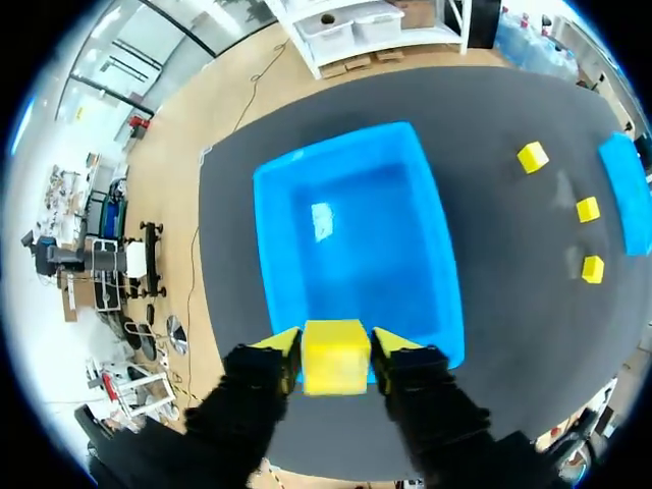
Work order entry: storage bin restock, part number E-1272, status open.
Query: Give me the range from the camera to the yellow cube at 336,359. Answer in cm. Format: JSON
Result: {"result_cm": 9.0}
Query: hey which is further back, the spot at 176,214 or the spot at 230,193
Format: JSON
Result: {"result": "spot at 176,214"}
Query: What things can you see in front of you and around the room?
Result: I can see yellow cubes, a blue bin, a dark table, my gripper fingers, white shelving and various pieces of equipment.
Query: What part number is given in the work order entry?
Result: Part number E-1272
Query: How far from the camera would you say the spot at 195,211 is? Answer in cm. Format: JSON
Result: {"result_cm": 131.6}
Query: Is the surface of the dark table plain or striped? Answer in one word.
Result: Plain
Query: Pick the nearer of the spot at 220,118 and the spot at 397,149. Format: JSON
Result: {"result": "spot at 397,149"}
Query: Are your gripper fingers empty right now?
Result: No, they are holding a block.
